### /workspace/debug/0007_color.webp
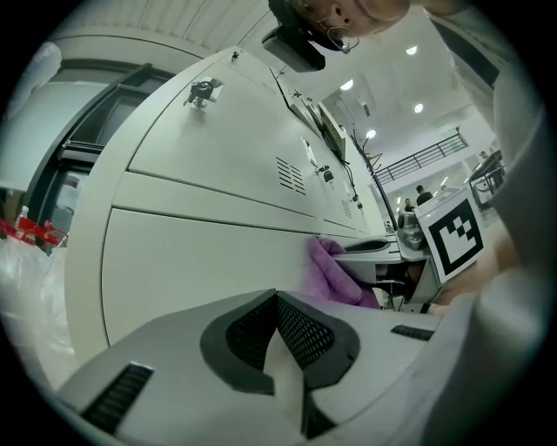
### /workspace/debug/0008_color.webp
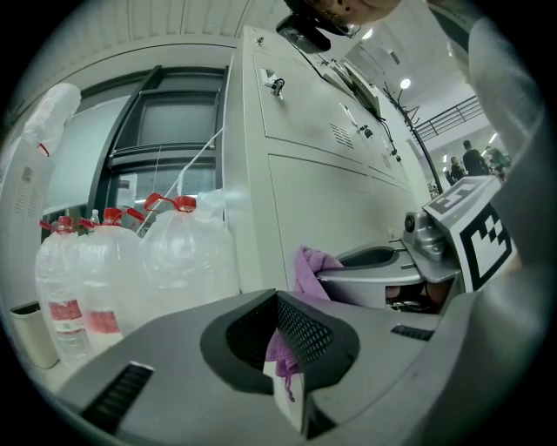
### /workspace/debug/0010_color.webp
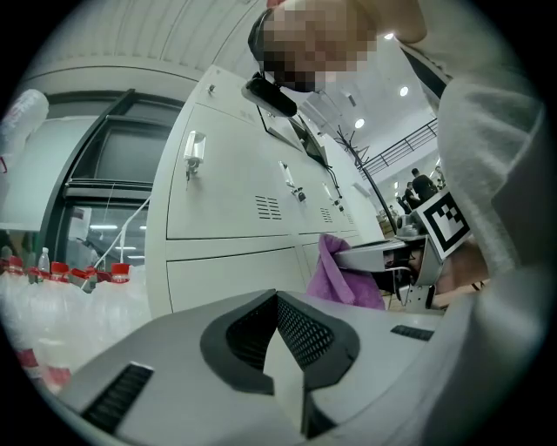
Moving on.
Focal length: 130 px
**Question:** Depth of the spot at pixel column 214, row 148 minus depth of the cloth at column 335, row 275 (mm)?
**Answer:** 120 mm

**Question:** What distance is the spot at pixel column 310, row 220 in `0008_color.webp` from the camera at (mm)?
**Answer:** 176 mm

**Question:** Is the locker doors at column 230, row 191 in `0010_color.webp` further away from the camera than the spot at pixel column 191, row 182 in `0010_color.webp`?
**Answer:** yes

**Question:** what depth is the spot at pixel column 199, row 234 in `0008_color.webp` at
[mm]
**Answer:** 247 mm

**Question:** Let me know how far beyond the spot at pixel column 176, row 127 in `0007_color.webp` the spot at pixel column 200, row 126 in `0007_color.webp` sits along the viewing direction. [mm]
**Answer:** 23 mm

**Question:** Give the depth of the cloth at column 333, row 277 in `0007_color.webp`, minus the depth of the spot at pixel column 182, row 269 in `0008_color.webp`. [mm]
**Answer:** -46 mm

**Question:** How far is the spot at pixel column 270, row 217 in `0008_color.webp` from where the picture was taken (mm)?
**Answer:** 151 mm

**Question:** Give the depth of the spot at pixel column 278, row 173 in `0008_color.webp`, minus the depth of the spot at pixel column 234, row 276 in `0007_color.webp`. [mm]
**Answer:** 62 mm

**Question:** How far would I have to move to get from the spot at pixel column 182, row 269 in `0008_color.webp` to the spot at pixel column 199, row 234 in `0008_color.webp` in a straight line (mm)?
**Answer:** 77 mm

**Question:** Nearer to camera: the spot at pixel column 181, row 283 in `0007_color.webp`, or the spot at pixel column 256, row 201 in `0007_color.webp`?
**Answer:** the spot at pixel column 181, row 283 in `0007_color.webp`

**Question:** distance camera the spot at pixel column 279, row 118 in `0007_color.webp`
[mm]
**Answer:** 292 mm

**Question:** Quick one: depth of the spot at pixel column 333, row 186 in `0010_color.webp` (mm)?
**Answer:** 719 mm

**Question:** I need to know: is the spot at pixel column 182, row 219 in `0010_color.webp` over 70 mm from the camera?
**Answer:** yes

